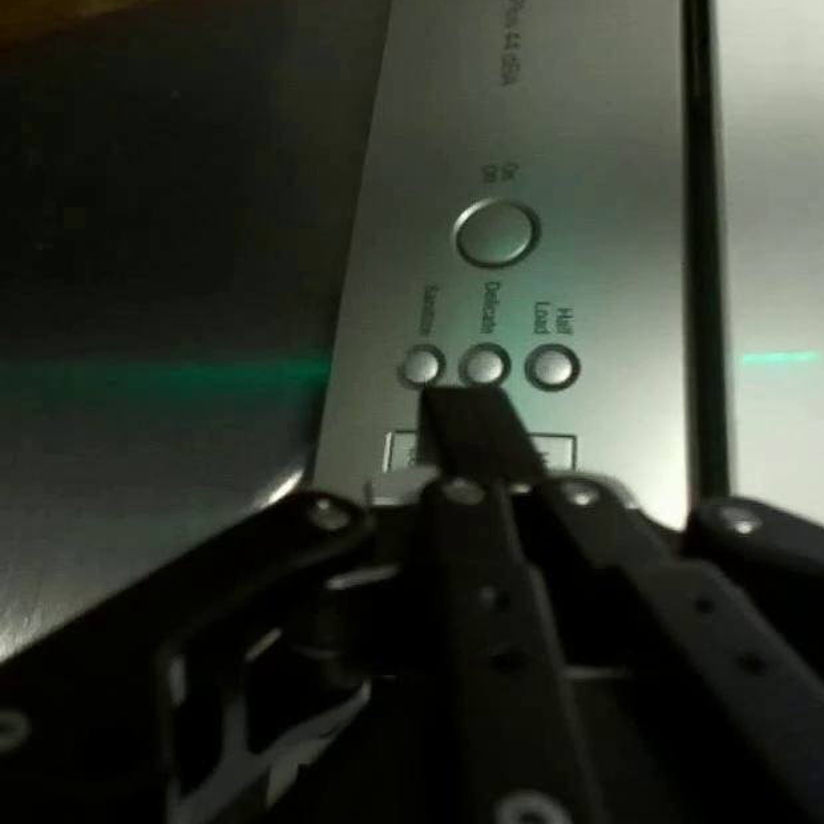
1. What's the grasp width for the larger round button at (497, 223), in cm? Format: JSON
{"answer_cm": 2.2}
